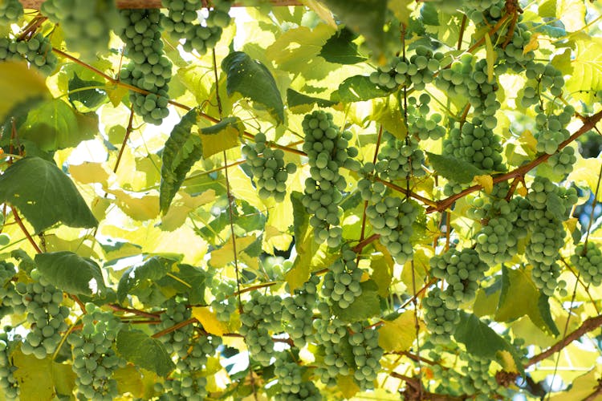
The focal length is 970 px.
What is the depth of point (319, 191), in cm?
140.2
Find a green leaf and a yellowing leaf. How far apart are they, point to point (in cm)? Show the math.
Green leaf: at (178, 158), depth: about 133.7 cm
Yellowing leaf: at (490, 57), depth: about 129.7 cm
Difference in the image plane: about 44.3 cm
Depth difference = 133.7 - 129.7 = 4.0 cm
Distance = sqrt(difference in the image plane^2 + depth difference^2) = sqrt(44.3^2 + 4.0^2) = 44.5 cm
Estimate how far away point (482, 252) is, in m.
1.452
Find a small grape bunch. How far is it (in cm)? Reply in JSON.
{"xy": [268, 168], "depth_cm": 136.8}
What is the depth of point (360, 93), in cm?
133.3
